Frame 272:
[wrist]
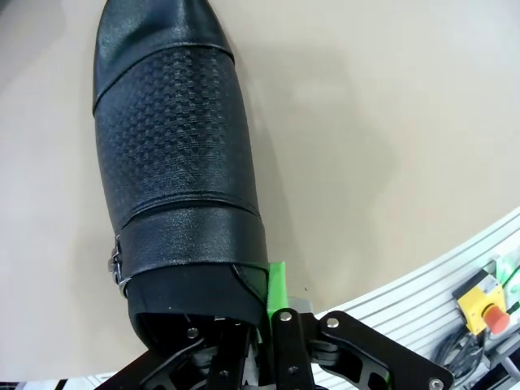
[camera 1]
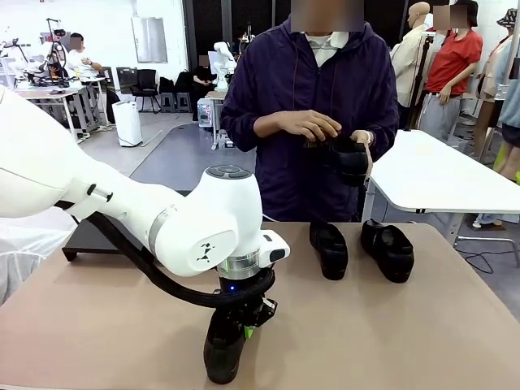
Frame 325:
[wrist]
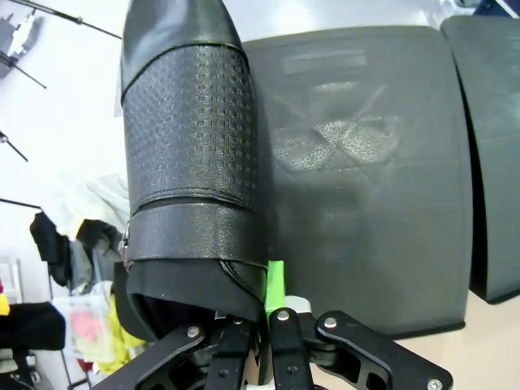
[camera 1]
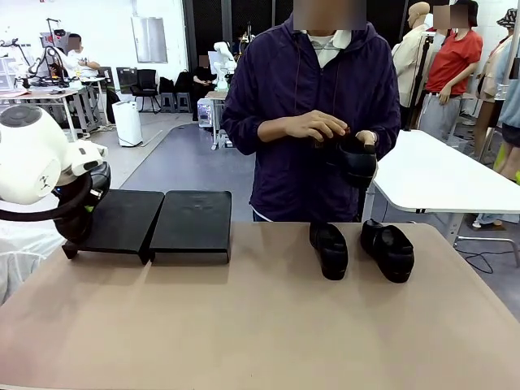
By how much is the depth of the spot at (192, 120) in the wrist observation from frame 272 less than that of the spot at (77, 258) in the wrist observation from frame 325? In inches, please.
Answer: 44.4 in.
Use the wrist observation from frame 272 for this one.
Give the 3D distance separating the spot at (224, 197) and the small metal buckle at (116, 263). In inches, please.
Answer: 2.1 in.
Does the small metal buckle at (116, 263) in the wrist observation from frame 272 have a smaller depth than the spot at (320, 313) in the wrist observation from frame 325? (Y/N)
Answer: Y.
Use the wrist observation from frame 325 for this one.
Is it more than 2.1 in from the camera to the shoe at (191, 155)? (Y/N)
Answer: Y.
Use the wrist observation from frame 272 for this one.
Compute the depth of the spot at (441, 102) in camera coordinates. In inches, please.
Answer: 6.8 in.
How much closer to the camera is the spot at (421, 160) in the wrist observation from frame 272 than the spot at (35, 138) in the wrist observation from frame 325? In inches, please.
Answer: 59.8 in.
